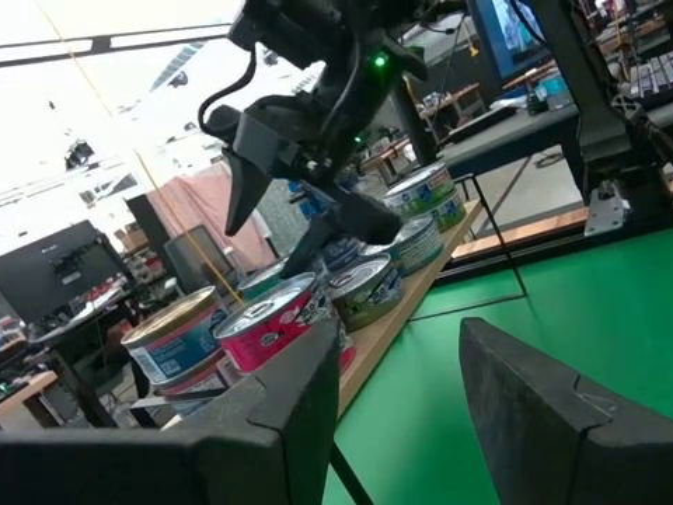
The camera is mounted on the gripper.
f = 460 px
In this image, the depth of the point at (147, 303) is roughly 335.1 centimeters.
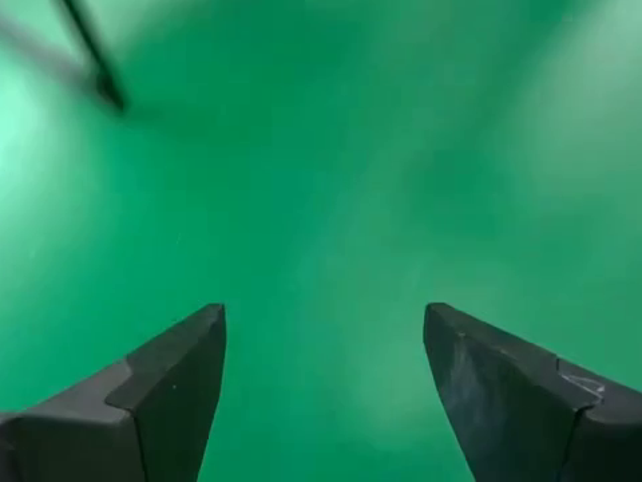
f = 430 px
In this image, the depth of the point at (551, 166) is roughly 27.0 centimeters.
